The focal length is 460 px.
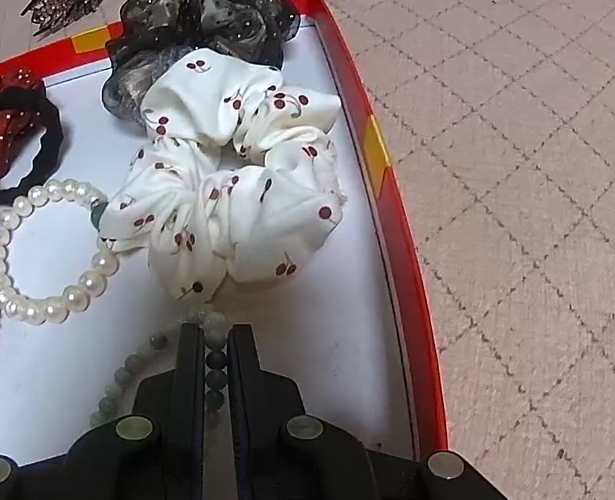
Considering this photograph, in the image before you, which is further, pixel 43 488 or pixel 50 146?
pixel 50 146

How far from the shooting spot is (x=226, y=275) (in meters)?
0.151

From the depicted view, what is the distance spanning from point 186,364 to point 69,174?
0.140 m

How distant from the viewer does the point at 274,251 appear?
0.426 ft

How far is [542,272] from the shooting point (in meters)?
0.151

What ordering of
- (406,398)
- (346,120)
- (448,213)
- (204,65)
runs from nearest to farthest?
(406,398) → (204,65) → (448,213) → (346,120)

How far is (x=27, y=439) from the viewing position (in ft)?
0.406

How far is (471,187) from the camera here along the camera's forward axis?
17.4cm

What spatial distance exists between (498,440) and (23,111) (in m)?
0.244

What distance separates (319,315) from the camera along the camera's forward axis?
14.5cm

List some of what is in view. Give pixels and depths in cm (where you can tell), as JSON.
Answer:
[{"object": "white cherry scrunchie", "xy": [239, 182], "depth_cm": 13.6}, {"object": "pale green bead strand", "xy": [135, 368]}]

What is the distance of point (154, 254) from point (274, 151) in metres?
0.050

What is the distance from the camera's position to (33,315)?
0.147 m

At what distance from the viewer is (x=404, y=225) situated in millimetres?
129

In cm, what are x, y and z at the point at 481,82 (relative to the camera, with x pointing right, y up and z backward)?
(9.0, 7.9, -20.5)

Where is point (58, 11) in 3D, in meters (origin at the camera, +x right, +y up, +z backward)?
(-0.194, 0.194, -0.292)

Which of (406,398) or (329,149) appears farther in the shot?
(329,149)

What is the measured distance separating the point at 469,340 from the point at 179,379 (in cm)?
9.5
